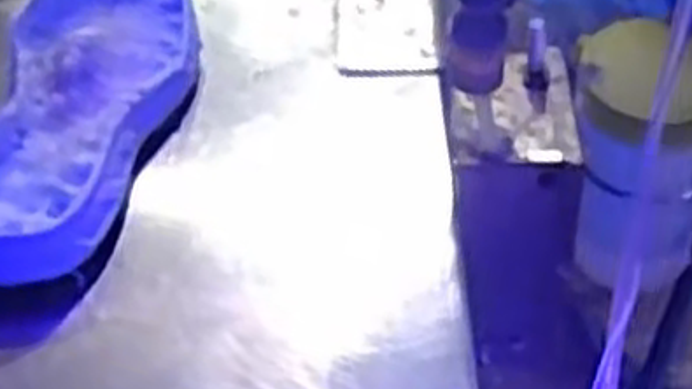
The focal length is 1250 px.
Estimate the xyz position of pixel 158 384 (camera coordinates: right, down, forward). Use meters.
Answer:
(-0.063, 0.064, 0.432)

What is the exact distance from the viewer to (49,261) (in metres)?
0.455

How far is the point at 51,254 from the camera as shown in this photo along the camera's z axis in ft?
1.494

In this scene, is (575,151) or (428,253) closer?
(428,253)

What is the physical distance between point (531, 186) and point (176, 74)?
178 millimetres

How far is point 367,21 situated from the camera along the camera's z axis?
0.571 metres

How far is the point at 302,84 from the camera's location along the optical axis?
553mm

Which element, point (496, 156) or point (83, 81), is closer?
point (83, 81)

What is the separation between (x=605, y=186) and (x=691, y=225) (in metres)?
0.052

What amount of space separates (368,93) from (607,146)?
13.1cm

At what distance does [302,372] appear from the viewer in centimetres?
43.8

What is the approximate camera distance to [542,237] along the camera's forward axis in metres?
0.618

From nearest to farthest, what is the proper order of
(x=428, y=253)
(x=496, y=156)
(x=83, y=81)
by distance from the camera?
1. (x=428, y=253)
2. (x=83, y=81)
3. (x=496, y=156)

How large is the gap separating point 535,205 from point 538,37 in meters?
0.086

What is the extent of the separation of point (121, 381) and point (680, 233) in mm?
320

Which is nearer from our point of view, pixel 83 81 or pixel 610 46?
pixel 83 81

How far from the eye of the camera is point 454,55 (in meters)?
0.543

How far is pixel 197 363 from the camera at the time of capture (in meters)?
0.439

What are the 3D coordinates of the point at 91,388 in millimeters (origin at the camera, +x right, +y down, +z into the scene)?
(-85, 65, 431)

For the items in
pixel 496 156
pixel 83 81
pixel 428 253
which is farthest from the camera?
pixel 496 156

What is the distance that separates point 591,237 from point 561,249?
0.036 m

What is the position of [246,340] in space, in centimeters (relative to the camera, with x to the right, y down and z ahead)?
(-3.5, 5.1, 44.7)

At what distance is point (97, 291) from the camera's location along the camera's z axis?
462 mm
